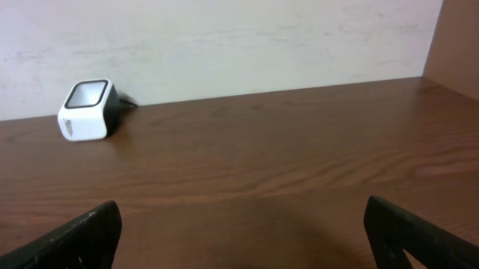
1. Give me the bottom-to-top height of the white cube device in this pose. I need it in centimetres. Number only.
8.5
